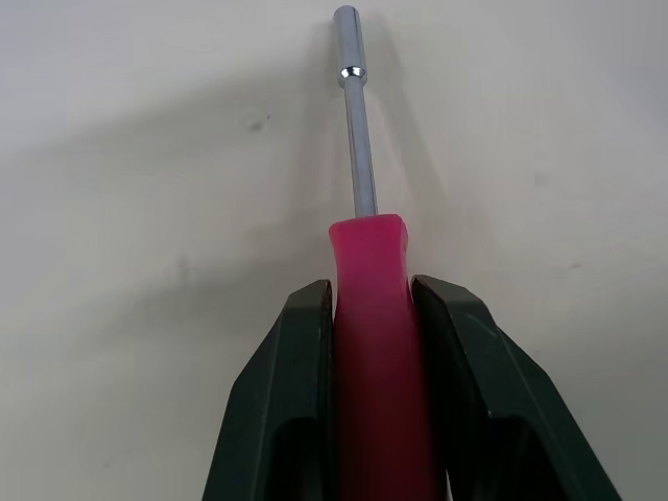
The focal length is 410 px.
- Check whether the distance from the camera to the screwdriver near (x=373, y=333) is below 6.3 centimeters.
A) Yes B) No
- B
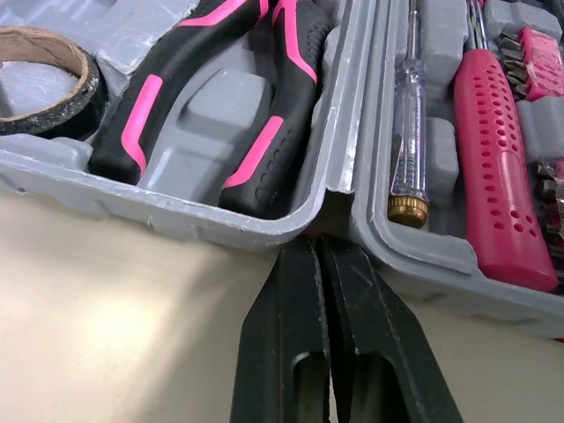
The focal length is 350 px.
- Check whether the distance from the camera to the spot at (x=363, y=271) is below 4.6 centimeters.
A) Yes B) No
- B
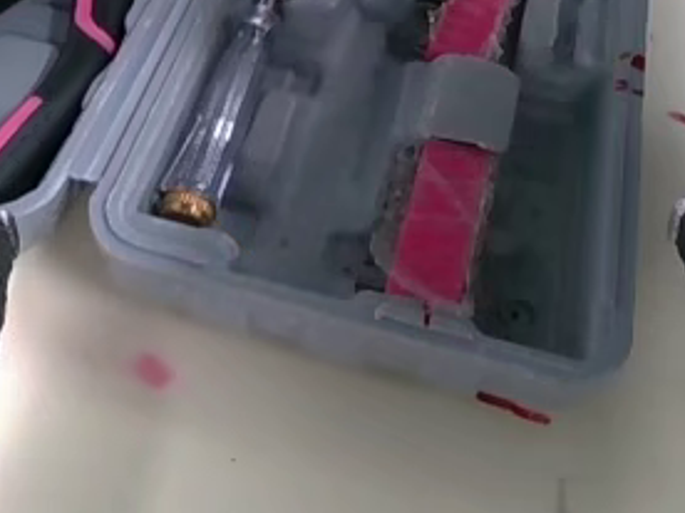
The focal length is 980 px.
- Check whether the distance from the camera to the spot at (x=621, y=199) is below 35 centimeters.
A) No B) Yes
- B
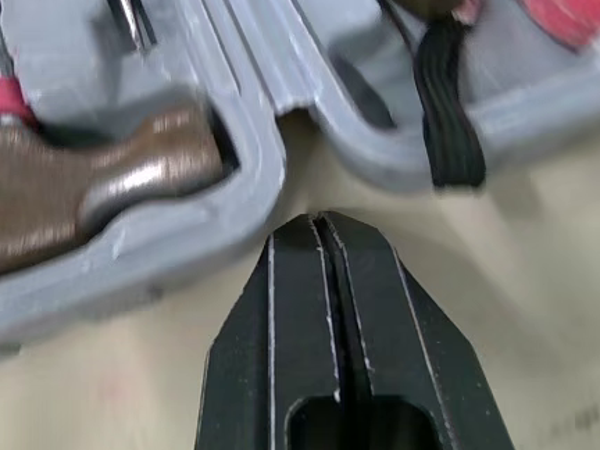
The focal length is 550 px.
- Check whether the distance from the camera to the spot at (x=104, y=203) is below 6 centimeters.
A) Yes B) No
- B
